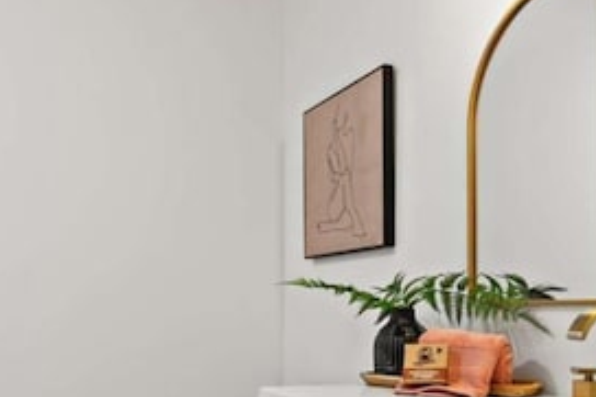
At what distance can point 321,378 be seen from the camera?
2.13 meters

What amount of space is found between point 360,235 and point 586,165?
29.6 inches

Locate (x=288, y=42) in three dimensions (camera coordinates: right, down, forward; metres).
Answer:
(-0.04, -0.54, 2.55)

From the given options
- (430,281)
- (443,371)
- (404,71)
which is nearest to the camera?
(443,371)

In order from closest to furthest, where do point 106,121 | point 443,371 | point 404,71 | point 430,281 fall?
point 443,371
point 430,281
point 404,71
point 106,121

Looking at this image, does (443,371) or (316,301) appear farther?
(316,301)

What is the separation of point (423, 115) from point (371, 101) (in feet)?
0.71

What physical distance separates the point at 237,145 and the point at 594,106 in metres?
1.34

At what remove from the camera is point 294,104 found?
97.5 inches

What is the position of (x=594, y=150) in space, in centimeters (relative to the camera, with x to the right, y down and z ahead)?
(54, -8, 133)

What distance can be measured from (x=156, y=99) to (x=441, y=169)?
41.9 inches

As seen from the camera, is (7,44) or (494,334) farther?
(7,44)

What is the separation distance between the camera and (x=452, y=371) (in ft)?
4.42

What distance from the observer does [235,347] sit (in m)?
2.33

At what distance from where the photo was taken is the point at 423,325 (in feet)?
5.62

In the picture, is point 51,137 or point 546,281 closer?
point 546,281

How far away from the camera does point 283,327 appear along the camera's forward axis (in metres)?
2.41

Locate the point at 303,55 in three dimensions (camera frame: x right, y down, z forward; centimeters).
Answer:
(1, -47, 244)

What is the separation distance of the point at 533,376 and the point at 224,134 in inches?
55.4

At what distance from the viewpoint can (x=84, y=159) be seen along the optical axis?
2214 mm

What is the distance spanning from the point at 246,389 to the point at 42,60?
127cm

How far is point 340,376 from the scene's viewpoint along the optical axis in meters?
2.03

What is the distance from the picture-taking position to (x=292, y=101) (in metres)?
2.49
